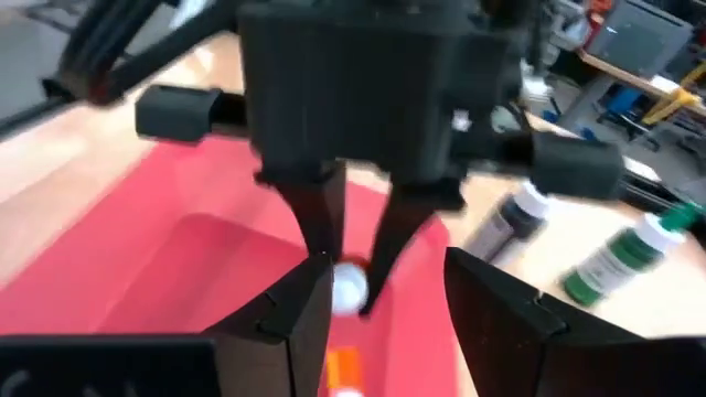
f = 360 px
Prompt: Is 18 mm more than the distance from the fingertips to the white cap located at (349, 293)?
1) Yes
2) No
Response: 2

